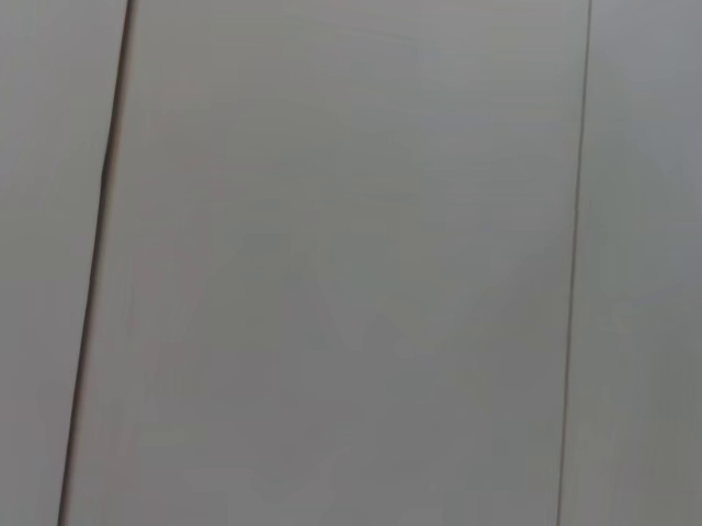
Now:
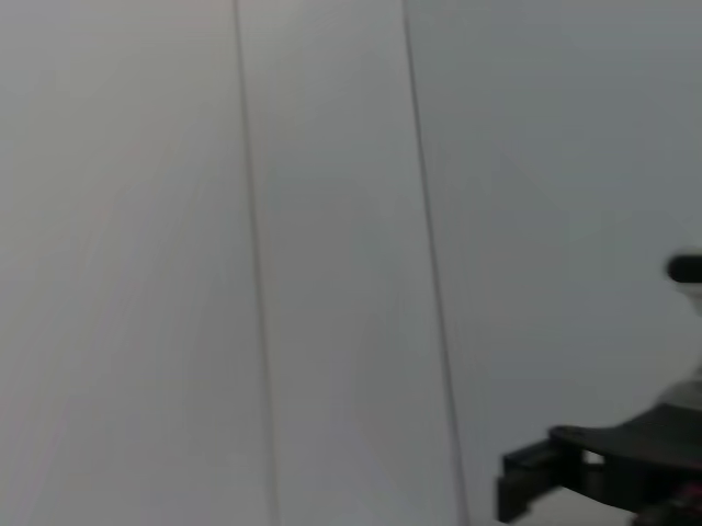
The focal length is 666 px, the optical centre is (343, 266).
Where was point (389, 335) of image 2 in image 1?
[689, 364]
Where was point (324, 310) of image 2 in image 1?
[625, 322]
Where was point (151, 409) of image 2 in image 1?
[442, 402]
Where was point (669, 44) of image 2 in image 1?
out of view
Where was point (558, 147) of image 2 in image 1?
out of view
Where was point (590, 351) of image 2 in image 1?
out of view
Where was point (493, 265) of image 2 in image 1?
out of view
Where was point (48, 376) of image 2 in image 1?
[354, 348]
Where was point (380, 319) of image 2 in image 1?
[682, 343]
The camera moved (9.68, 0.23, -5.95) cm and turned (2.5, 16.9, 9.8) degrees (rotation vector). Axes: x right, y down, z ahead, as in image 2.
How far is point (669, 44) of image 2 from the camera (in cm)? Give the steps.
Match in image 1: out of view, so can't triangulate
Depth ≈ 77.8 cm
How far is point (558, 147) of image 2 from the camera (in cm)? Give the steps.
Match in image 1: out of view, so can't triangulate
Depth ≈ 84.7 cm
